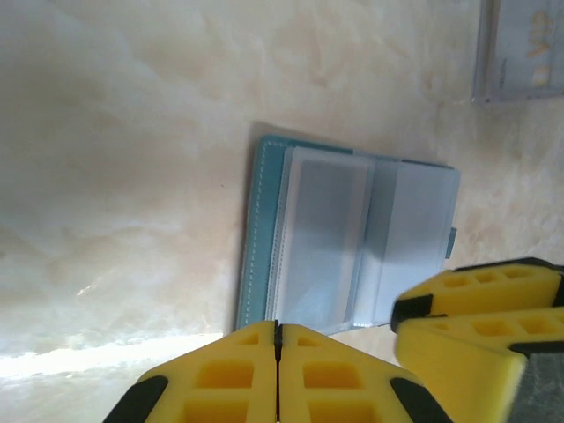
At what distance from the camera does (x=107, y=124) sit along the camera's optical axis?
0.381 ft

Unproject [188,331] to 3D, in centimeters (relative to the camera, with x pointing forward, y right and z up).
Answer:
(14.8, -3.8, -5.0)

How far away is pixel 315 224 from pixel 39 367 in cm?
12.0

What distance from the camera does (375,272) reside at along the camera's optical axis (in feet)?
0.645

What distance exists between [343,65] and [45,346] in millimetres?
171

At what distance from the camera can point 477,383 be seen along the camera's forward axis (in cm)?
9.8

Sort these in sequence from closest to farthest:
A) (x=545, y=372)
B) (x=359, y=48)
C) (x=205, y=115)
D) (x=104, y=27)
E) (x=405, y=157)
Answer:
1. (x=545, y=372)
2. (x=104, y=27)
3. (x=205, y=115)
4. (x=359, y=48)
5. (x=405, y=157)

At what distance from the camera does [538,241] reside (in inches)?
14.34

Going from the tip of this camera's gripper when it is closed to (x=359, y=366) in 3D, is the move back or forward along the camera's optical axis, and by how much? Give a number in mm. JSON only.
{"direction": "back", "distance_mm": 26}

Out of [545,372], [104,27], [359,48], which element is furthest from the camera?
[359,48]

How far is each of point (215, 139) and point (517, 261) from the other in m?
0.140

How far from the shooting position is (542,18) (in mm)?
218

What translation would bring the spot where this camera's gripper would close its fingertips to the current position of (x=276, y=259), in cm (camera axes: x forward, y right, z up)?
(6.1, -0.1, 1.4)

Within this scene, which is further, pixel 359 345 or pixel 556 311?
pixel 359 345

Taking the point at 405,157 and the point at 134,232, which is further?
the point at 405,157

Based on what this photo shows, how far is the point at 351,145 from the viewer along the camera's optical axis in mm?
182

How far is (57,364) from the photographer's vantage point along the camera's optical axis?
4.76 inches

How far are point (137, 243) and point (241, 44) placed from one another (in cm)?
8.8

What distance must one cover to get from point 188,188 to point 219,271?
1.56 inches

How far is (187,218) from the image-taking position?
5.45 inches

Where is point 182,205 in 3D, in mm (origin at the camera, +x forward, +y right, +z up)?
(136, -37, 3)

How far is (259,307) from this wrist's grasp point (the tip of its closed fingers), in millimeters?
62

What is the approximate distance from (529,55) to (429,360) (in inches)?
8.69

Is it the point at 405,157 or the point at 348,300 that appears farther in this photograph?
the point at 405,157

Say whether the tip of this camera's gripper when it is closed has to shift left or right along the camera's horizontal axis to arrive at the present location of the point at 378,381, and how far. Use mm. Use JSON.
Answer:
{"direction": "right", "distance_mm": 18}

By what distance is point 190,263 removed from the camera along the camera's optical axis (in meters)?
0.143

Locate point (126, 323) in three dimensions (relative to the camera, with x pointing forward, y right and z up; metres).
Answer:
(0.132, -0.057, -0.042)
